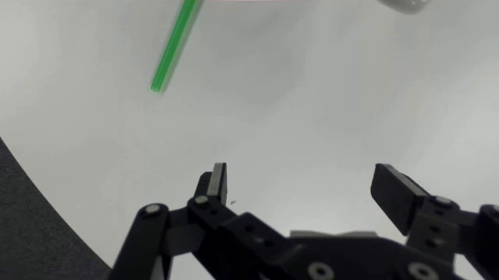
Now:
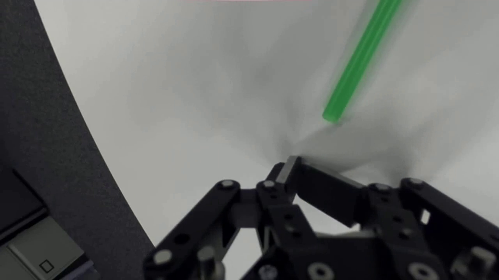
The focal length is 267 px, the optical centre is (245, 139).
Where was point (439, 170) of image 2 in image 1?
[229, 120]
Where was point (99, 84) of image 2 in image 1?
[15, 109]
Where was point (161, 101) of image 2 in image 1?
[68, 112]
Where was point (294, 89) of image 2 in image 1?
[148, 90]
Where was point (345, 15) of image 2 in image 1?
[161, 48]
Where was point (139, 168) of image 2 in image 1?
[58, 170]
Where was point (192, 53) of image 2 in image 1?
[83, 76]
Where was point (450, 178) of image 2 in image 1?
[234, 124]
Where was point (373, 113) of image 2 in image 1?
[190, 96]
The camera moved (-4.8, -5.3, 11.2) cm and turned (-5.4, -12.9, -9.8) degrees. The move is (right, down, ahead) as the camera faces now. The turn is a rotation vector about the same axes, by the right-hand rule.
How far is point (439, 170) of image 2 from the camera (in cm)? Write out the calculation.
Match in image 1: (229, 120)
Lens distortion: small
Without the rotation = (229, 120) rotated by (5.4, 12.9, 9.8) degrees = (295, 97)
Disparity in x = 295 − 439 = -144 px
Pixels from centre = 295 − 245 = 50 px
Depth = (focal length × move right − pixels from centre × move ahead) / disparity = (267 × (-4.8) − 50 × 11.2) / (-144) = (-1281.6 − 560) / (-144) = -1841.6 / (-144) = 12.8 cm
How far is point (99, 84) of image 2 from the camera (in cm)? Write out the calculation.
Match in image 1: (15, 109)
Lens distortion: small
Without the rotation = (15, 109) rotated by (5.4, 12.9, 9.8) degrees = (109, 60)
Disparity in y = 60 − 84 = -24 px
Pixels from centre = 60 − 139 = -79 px
Depth = (focal length × move down − pixels from centre × move ahead) / disparity = (267 × (-5.3) − (-79) × 11.2) / (-24) = (-1415.1 − (-884.8)) / (-24) = -530.3 / (-24) = 22.1 cm
